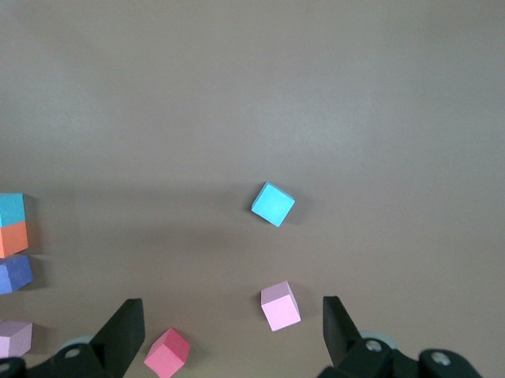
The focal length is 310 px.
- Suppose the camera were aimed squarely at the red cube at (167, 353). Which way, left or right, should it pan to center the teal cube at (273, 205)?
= right
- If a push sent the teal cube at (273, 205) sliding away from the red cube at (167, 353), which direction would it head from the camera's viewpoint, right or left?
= right
